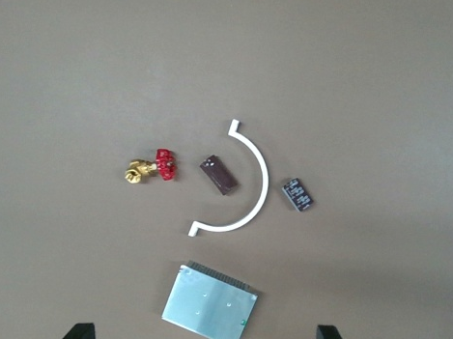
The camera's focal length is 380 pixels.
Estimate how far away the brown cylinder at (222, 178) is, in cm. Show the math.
Physical size ~ 6.0 cm
Edges: (207, 159), (231, 189)
Size in pixels = sqrt((231 - 207)**2 + (189 - 159)**2) = 38 px
Depth = focal length * physical size / size in pixels = 380 * 6.0 / 38 = 60.0 cm
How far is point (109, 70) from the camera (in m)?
0.605
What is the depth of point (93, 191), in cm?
63.2
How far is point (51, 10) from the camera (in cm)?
60.1
